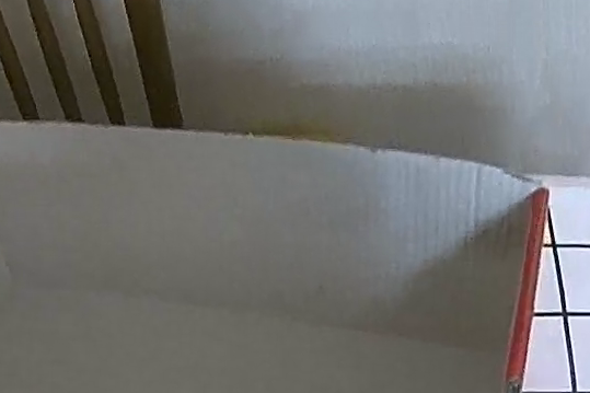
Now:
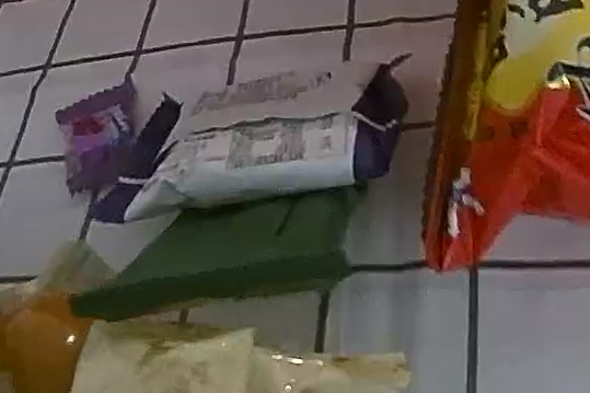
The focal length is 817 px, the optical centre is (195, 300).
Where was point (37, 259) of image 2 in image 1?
out of view
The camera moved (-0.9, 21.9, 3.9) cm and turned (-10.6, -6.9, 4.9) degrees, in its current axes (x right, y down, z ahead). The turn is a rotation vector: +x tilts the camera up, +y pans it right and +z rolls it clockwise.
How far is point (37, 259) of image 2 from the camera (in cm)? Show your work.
In image 1: out of view, so can't triangulate
Depth ≈ 24.5 cm
